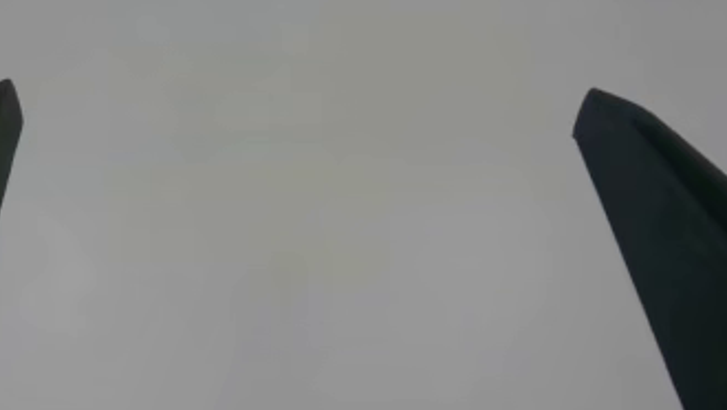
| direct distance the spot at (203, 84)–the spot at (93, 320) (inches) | 5.4 |
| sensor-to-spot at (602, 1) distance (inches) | 16.7 |
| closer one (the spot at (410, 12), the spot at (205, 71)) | spot at (205, 71) |
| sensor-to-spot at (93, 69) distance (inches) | 13.2 |
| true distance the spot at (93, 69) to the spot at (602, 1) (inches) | 11.3 |
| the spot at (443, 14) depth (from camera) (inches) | 15.8 |
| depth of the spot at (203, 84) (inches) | 13.3 |
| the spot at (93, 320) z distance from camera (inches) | 9.7 |
